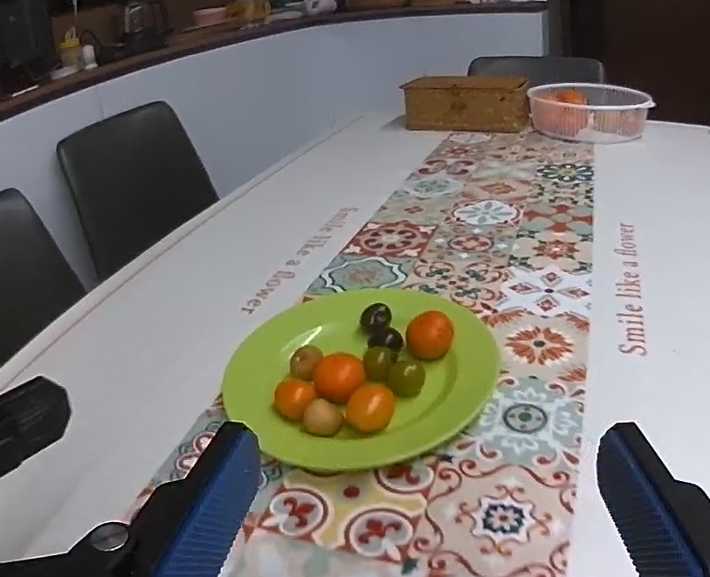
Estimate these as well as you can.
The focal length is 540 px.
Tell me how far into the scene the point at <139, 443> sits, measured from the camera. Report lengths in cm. 40.4 cm
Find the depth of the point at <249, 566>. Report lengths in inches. 11.6 in
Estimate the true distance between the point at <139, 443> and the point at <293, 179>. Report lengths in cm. 60.9 cm
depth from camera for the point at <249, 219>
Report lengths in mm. 783 mm
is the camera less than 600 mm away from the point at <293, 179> No
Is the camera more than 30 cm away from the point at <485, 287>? Yes
